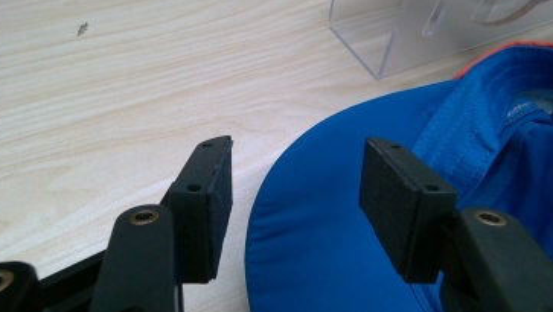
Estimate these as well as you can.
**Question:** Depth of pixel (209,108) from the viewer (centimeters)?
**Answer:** 20.0 cm

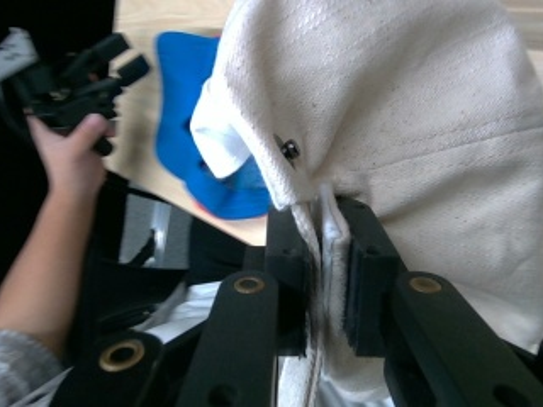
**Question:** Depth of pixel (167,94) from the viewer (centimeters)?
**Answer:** 47.2 cm

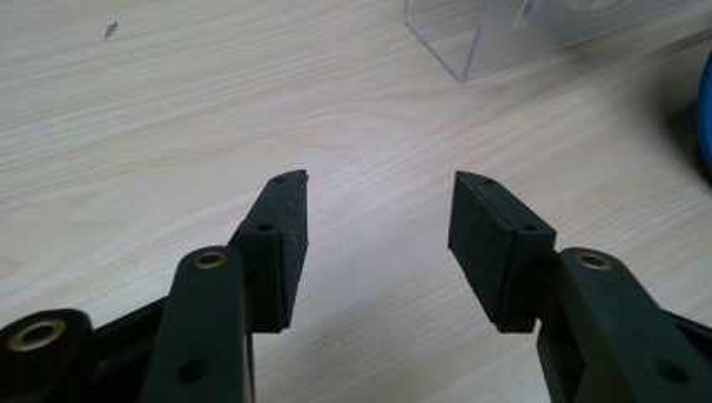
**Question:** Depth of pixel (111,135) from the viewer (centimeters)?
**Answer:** 17.8 cm

